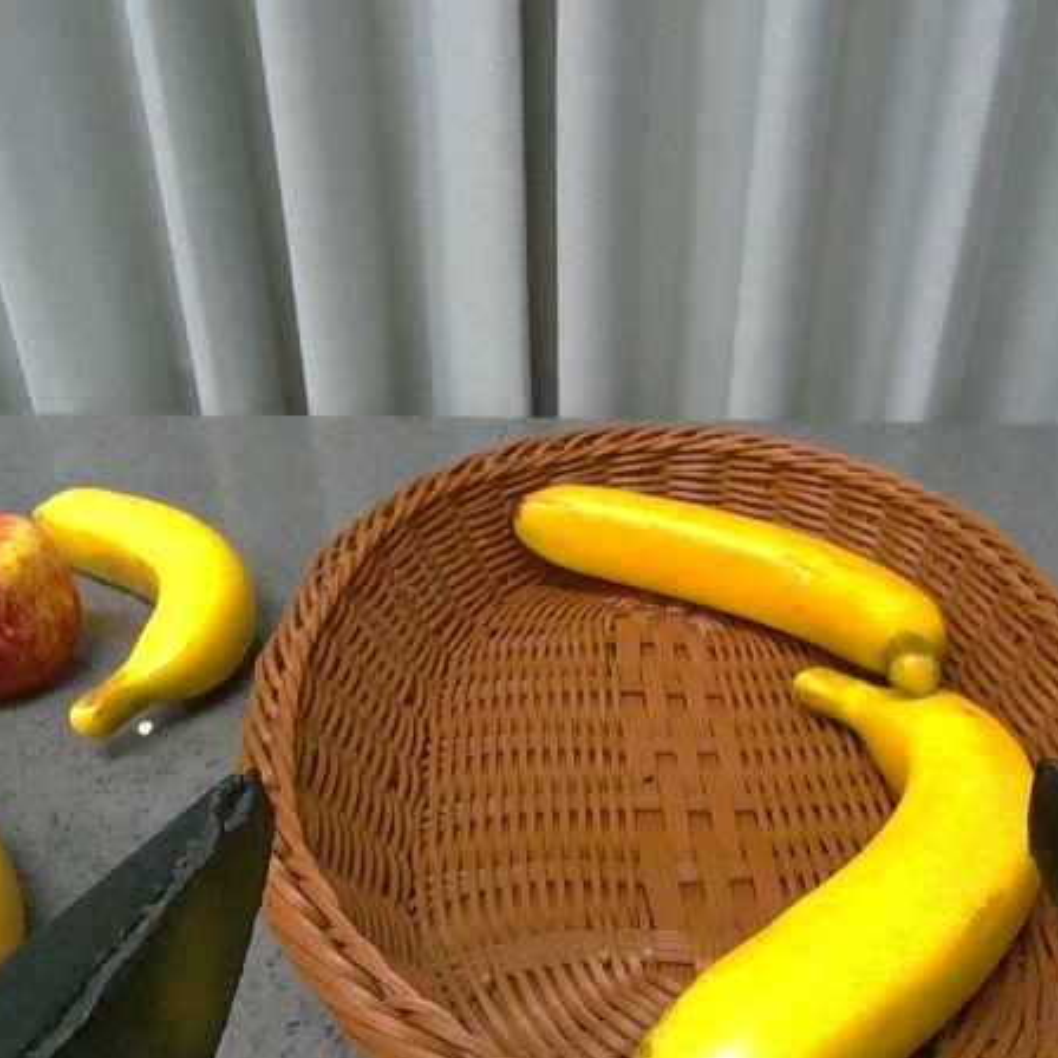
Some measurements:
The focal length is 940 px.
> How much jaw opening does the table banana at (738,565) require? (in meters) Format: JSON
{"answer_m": 0.039}
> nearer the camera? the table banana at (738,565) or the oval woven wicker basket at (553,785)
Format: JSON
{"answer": "oval woven wicker basket"}
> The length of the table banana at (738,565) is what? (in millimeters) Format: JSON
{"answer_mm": 175}
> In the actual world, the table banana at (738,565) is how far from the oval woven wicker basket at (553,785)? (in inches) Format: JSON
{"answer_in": 4.7}
